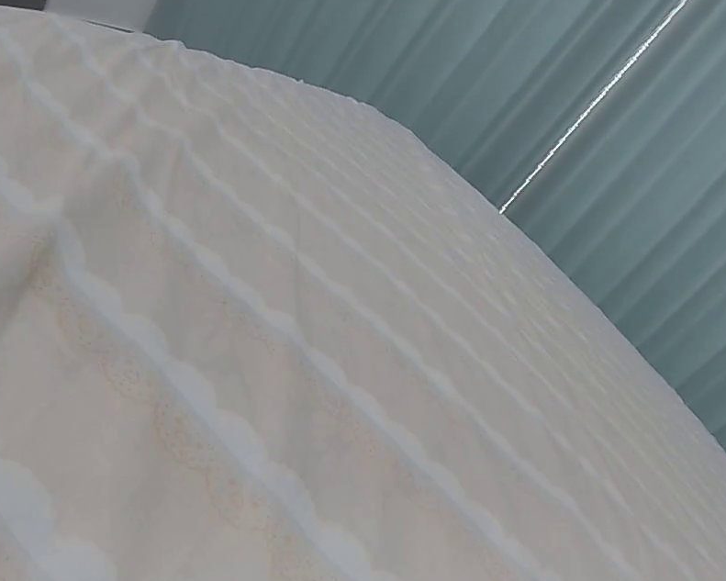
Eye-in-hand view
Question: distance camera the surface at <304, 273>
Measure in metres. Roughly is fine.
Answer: 0.30

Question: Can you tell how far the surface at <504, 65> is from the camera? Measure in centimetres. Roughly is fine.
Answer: 141

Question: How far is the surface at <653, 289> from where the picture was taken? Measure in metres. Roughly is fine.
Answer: 1.32

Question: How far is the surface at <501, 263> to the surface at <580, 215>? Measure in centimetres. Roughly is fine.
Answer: 87

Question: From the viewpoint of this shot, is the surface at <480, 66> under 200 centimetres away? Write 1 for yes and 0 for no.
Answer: 1

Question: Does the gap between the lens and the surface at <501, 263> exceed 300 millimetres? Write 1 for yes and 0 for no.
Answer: 1

